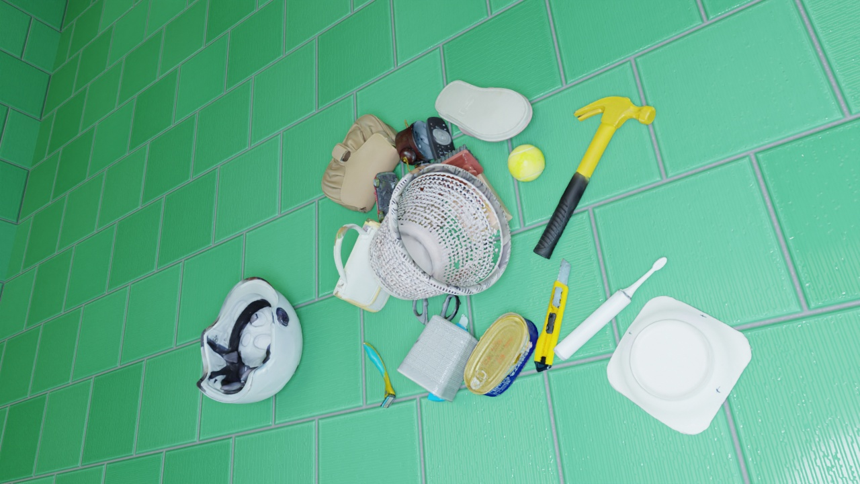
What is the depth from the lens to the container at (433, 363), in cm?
103.9
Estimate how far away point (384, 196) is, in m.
1.24
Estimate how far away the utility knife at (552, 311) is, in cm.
100.2
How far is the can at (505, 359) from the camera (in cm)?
101.4
